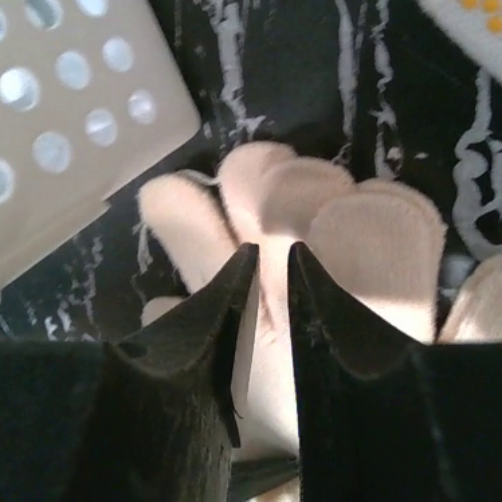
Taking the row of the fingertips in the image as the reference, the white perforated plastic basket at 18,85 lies above it.
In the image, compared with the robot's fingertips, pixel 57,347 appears lower.
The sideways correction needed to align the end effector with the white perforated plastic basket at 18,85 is 5.3 cm to the left.
